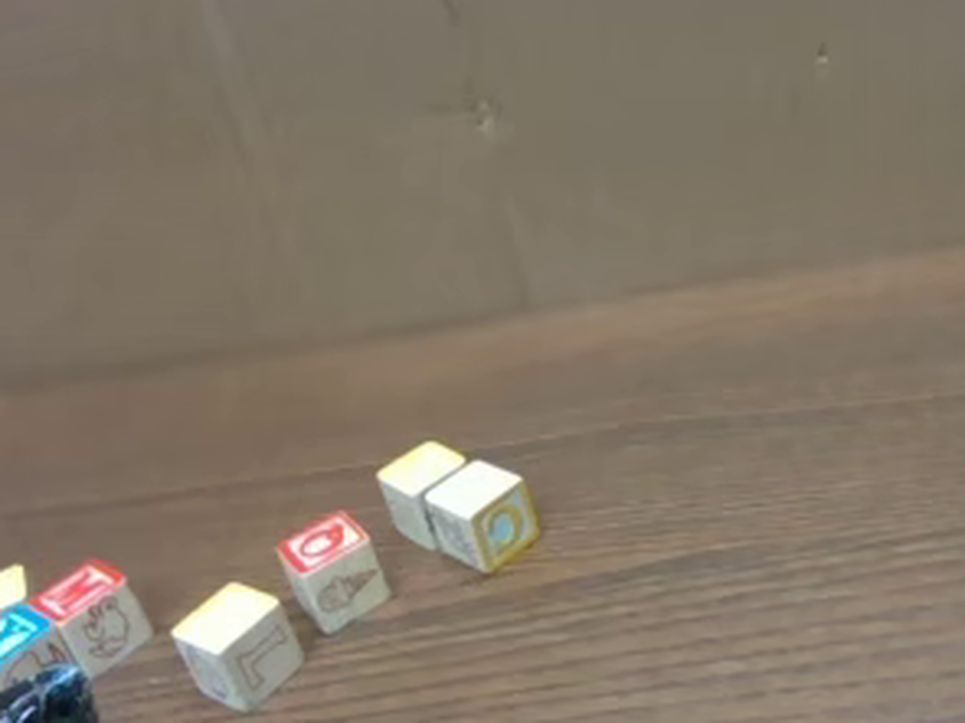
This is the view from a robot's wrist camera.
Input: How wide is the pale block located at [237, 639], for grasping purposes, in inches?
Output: 1.7 inches
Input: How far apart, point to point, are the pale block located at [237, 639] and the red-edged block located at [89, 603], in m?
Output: 0.083 meters
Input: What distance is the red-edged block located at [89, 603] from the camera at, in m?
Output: 0.418 meters
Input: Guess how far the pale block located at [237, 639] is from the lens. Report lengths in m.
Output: 0.377 meters
